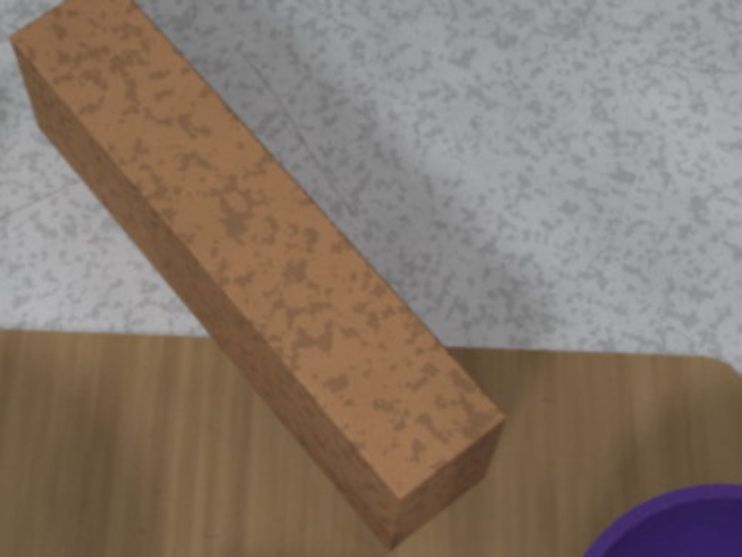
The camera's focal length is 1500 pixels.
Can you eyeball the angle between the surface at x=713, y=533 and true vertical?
about 18 degrees
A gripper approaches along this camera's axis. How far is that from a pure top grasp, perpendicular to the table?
about 25 degrees
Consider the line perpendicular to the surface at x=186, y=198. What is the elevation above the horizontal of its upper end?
about 90 degrees
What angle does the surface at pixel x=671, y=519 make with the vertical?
about 6 degrees
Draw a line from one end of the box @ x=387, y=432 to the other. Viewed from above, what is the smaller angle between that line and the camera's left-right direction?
about 51 degrees
